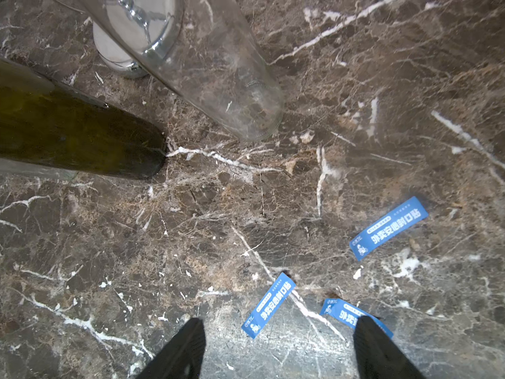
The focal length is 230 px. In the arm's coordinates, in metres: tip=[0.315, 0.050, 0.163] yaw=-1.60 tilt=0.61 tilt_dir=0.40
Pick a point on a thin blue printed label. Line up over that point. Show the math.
Thin blue printed label: at (337, 308)
Spot straight below the gripper: (321, 264)
Offset right in the picture ≈ 0.016 m
Offset up in the picture ≈ -0.042 m
Picture right, in the arm's axes = (cos(yaw), sin(yaw)) = (cos(-1.60), sin(-1.60)) = (-0.029, -1.000)
Picture up, in the arm's axes = (-sin(yaw), cos(yaw)) = (1.000, -0.029)
Move = offset right * picture right + offset up * picture up = 0.016 * (-0.029, -1.000) + (-0.042) * (1.000, -0.029) = (-0.042, -0.015) m
New position = tip + move = (0.315, 0.050) + (-0.042, -0.015) = (0.273, 0.035) m
Distance to move = sqrt((-0.042)^2 + (-0.015)^2) = 0.045 m
Already lined up (within 0.02 m)? 0.045 >= 0.02, so no
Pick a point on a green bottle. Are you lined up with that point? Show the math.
Green bottle: at (26, 118)
Spot straight below the gripper: (321, 264)
Offset right in the picture ≈ -0.207 m
Offset up in the picture ≈ 0.114 m
Picture right, in the arm's axes = (cos(yaw), sin(yaw)) = (cos(-1.60), sin(-1.60)) = (-0.029, -1.000)
Picture up, in the arm's axes = (-sin(yaw), cos(yaw)) = (1.000, -0.029)
Move = offset right * picture right + offset up * picture up = -0.207 * (-0.029, -1.000) + 0.114 * (1.000, -0.029) = (0.120, 0.204) m
New position = tip + move = (0.315, 0.050) + (0.120, 0.204) = (0.435, 0.254) m
Distance to move = sqrt(0.120^2 + 0.204^2) = 0.237 m
Lined up (within 0.02 m)? 0.237 >= 0.02, so no
